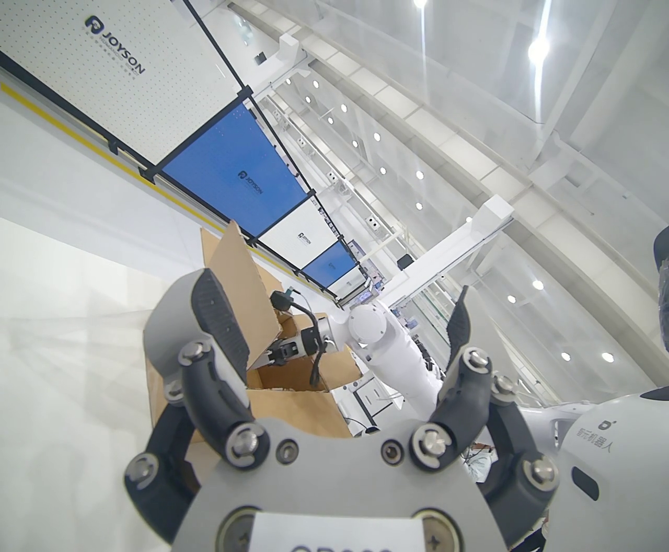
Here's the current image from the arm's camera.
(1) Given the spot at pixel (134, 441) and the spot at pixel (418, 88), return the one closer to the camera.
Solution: the spot at pixel (134, 441)
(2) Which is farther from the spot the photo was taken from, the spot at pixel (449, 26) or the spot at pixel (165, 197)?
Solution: the spot at pixel (449, 26)
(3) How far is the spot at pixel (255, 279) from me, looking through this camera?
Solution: 1 foot
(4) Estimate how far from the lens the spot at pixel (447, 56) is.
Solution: 24 feet
